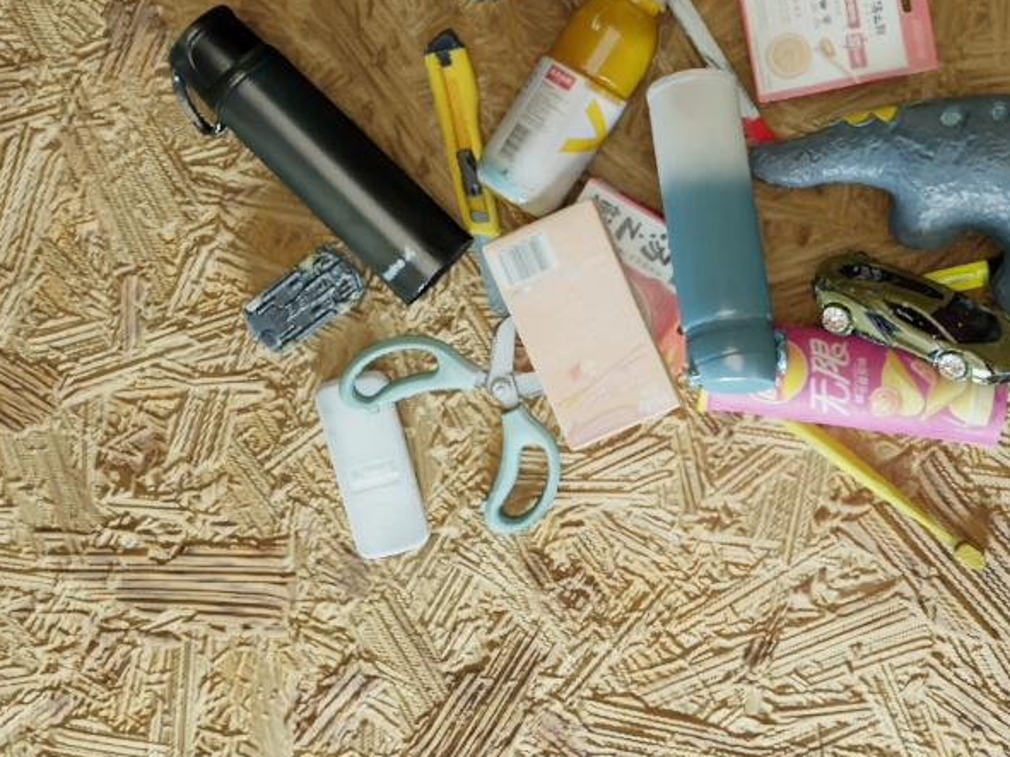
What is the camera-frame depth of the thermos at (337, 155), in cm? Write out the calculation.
Opposite edges: (177, 37), (447, 269)
True span across the line of sight: about 25.4 cm
Span in pixels = sqrt((447 - 177)^2 + (269 - 37)^2) = 356 px
Focal length: about 1570 px
Depth = focal length * true span / span in pixels = 1570 * 25.4 / 356 = 112.0 cm
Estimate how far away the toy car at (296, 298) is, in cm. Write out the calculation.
Opposite edges: (255, 339), (353, 261)
True span across the line of sight: about 9.0 cm
Span in pixels = sqrt((353 - 255)^2 + (339 - 261)^2) = 125 px
Depth = focal length * true span / span in pixels = 1570 * 9.0 / 125 = 113.0 cm
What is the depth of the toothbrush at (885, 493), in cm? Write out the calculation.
Opposite edges: (785, 419), (982, 569)
True span across the line of sight: about 18.0 cm
Span in pixels = sqrt((982 - 785)^2 + (569 - 419)^2) = 248 px
Depth = focal length * true span / span in pixels = 1570 * 18.0 / 248 = 114.0 cm
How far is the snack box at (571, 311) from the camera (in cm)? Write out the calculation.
Opposite edges: (537, 220), (627, 429)
True span across the line of sight: about 15.8 cm
Span in pixels = sqrt((627 - 537)^2 + (429 - 220)^2) = 228 px
Depth = focal length * true span / span in pixels = 1570 * 15.8 / 228 = 108.8 cm
